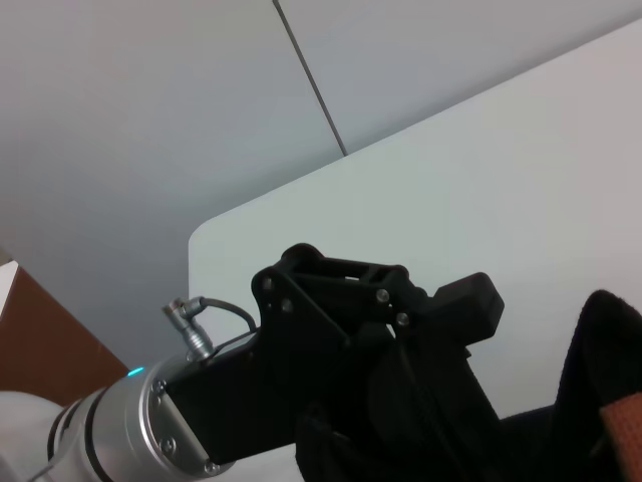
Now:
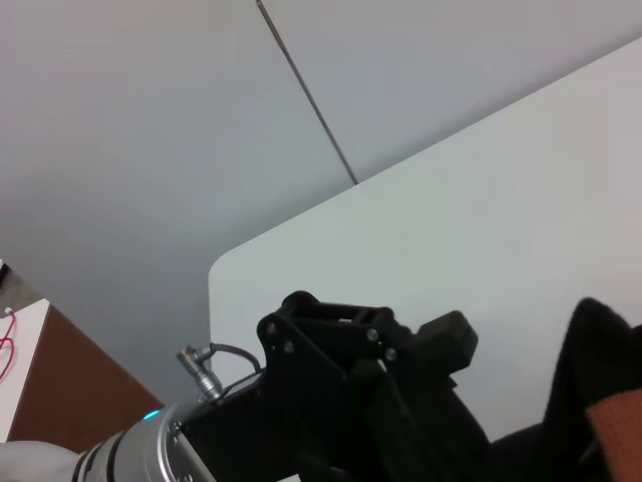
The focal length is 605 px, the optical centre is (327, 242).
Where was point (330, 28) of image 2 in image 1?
out of view
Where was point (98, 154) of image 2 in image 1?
[79, 106]
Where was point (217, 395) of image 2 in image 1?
[206, 354]
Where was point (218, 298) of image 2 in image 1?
[198, 264]
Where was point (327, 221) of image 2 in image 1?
[315, 191]
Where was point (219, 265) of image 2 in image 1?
[200, 231]
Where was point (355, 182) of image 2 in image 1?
[345, 153]
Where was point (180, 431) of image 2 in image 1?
[164, 391]
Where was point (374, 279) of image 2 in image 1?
[363, 252]
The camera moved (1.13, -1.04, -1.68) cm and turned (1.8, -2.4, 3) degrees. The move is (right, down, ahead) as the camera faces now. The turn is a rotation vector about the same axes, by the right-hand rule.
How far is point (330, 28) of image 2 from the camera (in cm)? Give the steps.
Match in image 1: out of view, so can't triangulate
Depth ≈ 58.3 cm
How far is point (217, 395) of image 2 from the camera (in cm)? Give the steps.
Match in image 1: (206, 354)
Lens distortion: small
Without the rotation = (206, 354) rotated by (-1.8, 2.4, -3) degrees = (238, 378)
Disparity in x = 238 − 217 = 21 px
Pixels from centre = 238 − 327 = -89 px
Depth = (focal length × move right − pixels from centre × move ahead) ÷ disparity = (605 × 1.13 − (-89) × (-1.68)) ÷ 21 = (683.65 − 149.52) ÷ 21 = 534.13 ÷ 21 = 25.4 cm
